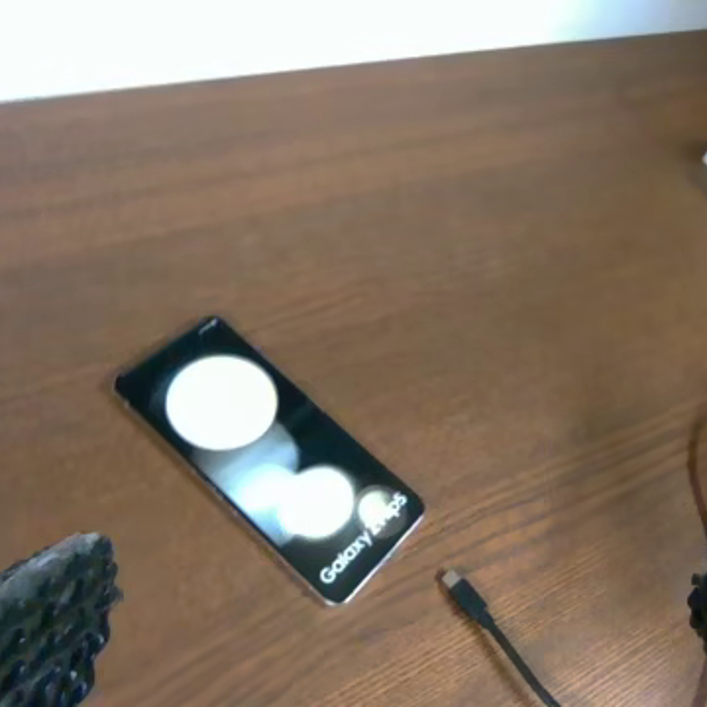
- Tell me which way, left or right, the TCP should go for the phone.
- Left
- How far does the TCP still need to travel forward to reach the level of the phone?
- 192mm
